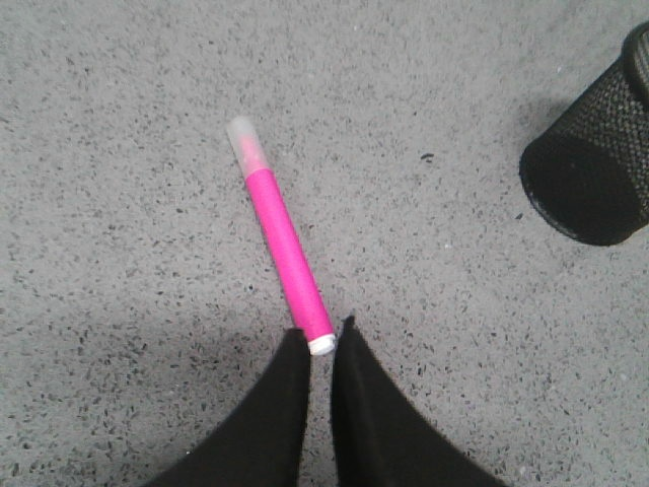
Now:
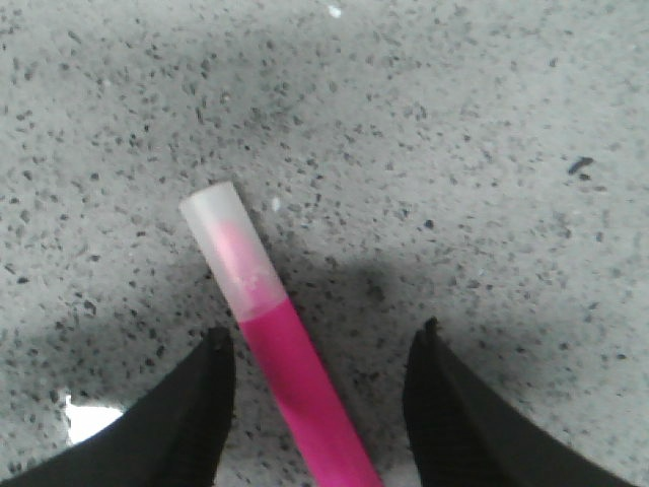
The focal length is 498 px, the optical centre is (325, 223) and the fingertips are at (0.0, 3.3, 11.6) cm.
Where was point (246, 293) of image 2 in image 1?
[253, 160]
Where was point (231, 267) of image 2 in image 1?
[247, 150]
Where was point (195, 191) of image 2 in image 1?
[234, 118]
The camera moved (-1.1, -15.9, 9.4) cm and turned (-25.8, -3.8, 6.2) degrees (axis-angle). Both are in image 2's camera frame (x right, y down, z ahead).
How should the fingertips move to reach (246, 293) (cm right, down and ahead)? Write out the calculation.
Match in image 1: (253, 160)
Lens distortion: small
Without the rotation = (253, 160) rotated by (25.8, 3.8, -6.2) degrees = (256, -90)
Shift in y = -90 - 293 = -383 px
Pixels from centre = -90 - 223 = -313 px
Depth = (focal length * move down - pixels from centre * move ahead) / shift = (498 * (-15.9) - (-313) * 9.4) / (-383) = (-7918.2 - (-2942.2)) / (-383) = -4976 / (-383) = 13.0 cm
Right of the camera = (x - centre x) * depth / focal length = (246 - 325) * 13.0 / 498 = -2.1 cm
Down from the camera = (y - centre y) * depth / focal length = (293 - 223) * 13.0 / 498 = 1.8 cm
From the fingertips = (right, down, depth) - fingertips = (-2.1, 1.8, 13.0) - (0.0, 3.3, 11.6) = (-2.1, -1.5, 1.4) cm
Between the fingers? no
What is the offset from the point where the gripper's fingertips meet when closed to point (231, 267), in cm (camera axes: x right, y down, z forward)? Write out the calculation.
Match in image 1: (247, 150)
Lens distortion: small
Without the rotation = (247, 150) rotated by (25.8, 3.8, -6.2) degrees = (247, -102)
Shift in y = -102 - 267 = -369 px
Pixels from centre = -102 - 223 = -325 px
Depth = (focal length * move down - pixels from centre * move ahead) / shift = (498 * (-15.9) - (-325) * 9.4) / (-369) = (-7918.2 - (-3055)) / (-369) = -4863.2 / (-369) = 13.2 cm
Right of the camera = (x - centre x) * depth / focal length = (231 - 325) * 13.2 / 498 = -2.5 cm
Down from the camera = (y - centre y) * depth / focal length = (267 - 223) * 13.2 / 498 = 1.2 cm
From the fingertips = (right, down, depth) - fingertips = (-2.5, 1.2, 13.2) - (0.0, 3.3, 11.6) = (-2.5, -2.1, 1.6) cm
Between the fingers? no
